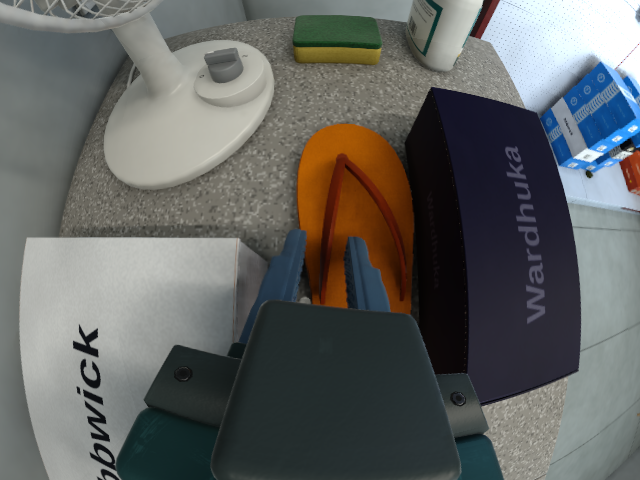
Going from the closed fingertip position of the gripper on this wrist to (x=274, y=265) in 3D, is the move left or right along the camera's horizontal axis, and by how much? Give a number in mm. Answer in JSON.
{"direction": "left", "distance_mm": 25}

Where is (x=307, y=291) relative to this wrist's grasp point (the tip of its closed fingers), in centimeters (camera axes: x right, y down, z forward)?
(-1.3, 3.5, 2.8)

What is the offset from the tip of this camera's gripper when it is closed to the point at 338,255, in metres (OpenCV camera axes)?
(0.010, 0.008, 0.021)

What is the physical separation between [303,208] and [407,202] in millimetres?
80

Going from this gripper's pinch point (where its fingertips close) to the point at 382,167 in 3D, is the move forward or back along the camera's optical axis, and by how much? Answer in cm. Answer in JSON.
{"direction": "forward", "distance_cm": 3.7}

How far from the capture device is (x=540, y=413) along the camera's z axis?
16.2 centimetres

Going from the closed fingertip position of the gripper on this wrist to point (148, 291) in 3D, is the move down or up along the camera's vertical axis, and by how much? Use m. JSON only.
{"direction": "down", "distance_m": 0.024}

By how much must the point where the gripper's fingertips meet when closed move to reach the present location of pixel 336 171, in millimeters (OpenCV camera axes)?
(8, -49, 8)

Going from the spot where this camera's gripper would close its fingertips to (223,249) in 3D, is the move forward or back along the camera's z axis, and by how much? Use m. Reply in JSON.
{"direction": "back", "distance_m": 0.046}

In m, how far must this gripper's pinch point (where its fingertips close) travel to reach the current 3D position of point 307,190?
0.054

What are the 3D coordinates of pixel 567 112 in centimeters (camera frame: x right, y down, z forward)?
(133.3, -68.7, 87.5)

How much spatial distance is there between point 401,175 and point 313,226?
82mm

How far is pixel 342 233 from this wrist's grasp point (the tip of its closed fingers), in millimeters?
29

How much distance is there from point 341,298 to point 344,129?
0.139 meters

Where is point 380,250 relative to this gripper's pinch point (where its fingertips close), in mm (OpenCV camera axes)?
(40, 4, 22)

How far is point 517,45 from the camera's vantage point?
730mm

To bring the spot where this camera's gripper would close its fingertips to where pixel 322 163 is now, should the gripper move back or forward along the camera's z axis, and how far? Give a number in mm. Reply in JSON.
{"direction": "forward", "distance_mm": 38}

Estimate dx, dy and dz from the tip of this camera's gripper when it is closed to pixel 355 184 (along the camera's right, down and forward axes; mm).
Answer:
(24, -46, 34)

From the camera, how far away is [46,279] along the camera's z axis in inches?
4.65

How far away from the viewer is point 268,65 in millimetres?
234
